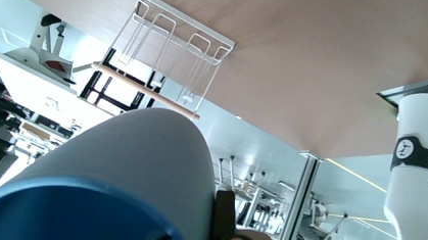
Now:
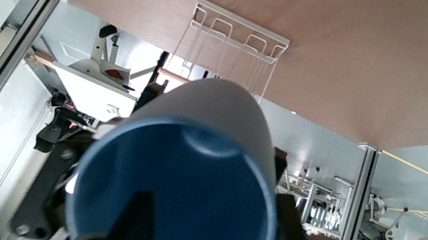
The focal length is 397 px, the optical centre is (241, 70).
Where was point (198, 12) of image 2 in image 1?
[140, 6]
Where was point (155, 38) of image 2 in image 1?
[95, 30]
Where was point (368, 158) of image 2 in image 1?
[309, 167]
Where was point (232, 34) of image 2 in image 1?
[175, 31]
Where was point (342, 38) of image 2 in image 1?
[287, 44]
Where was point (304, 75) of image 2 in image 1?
[249, 79]
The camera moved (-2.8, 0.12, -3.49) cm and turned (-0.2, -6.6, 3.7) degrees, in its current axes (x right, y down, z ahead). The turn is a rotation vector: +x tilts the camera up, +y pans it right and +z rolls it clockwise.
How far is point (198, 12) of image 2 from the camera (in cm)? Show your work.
Same point in image 1: (140, 6)
Lens distortion: small
Corrected for the turn = (140, 6) rotated by (0.2, 6.6, -3.7) degrees = (184, 11)
Parallax in x = 184 - 198 = -14 px
Pixels from centre = 184 - 241 = -57 px
Depth = (focal length * move right - pixels from centre * move ahead) / parallax = (397 * (-2.8) - (-57) * (-3.49)) / (-14) = (-1111.6 - 198.93) / (-14) = -1310.53 / (-14) = 93.6 cm
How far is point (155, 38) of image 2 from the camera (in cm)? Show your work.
Same point in image 1: (95, 30)
Lens distortion: small
Corrected for the turn = (95, 30) rotated by (0.2, 6.6, -3.7) degrees = (143, 38)
Parallax in x = 143 - 155 = -12 px
Pixels from centre = 143 - 241 = -98 px
Depth = (focal length * move right - pixels from centre * move ahead) / parallax = (397 * (-2.8) - (-98) * (-3.49)) / (-12) = (-1111.6 - 342.02) / (-12) = -1453.62 / (-12) = 121.1 cm
